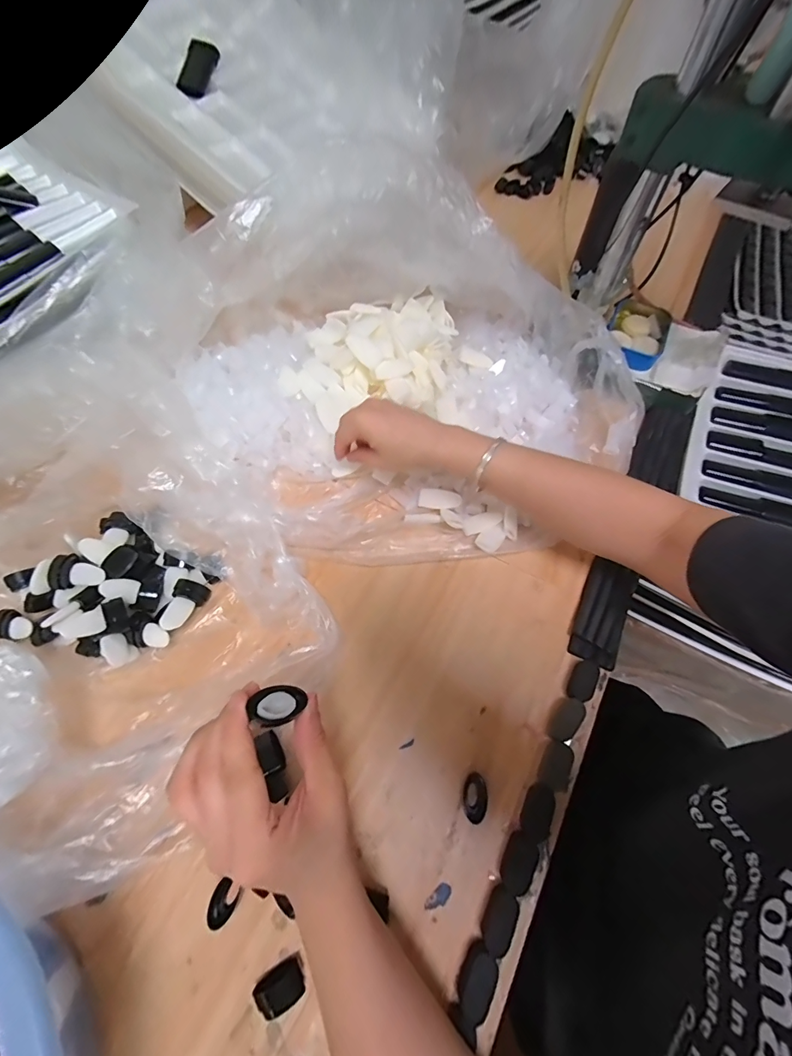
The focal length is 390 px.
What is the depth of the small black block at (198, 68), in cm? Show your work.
Endpoints: (207, 41), (188, 97)
True span ≈ 9.1 cm
Apparent span = √((207 - 188)² + (97 - 41)²) = 59 px
Depth = focal length × true span / apparent span = 390 × 9.1 / 59 = 60.2 cm
